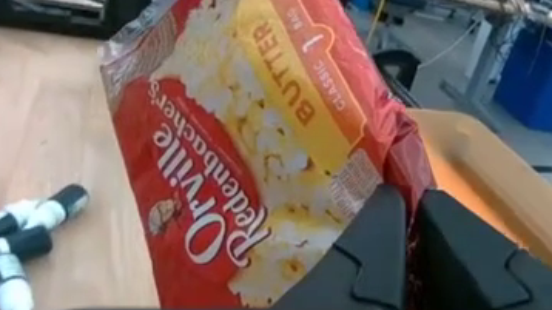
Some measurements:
Q1. How far into the scene is the bag seen at [256, 117], counting from the camera?
1. 21cm
2. 13cm
3. 34cm
A1. 2.

Q2. How much further from the lens than point [521, 256] is point [261, 79]?
1. 18cm
2. 4cm
3. 11cm
4. 7cm
A2. 4.

Q3. Out of point [486, 116] and point [16, 30], which is closer in?
1. point [16, 30]
2. point [486, 116]
A3. 1.

Q4. Is point [435, 151] less than 90cm from the camera?
1. Yes
2. No
A4. 1.

Q5. From the viewpoint of this shot, is point [447, 130] under 29cm away?
1. No
2. Yes
A5. 1.

Q6. How far is point [54, 110] from me, looking through this camera?
1. 50cm
2. 19cm
3. 82cm
4. 31cm
A6. 1.

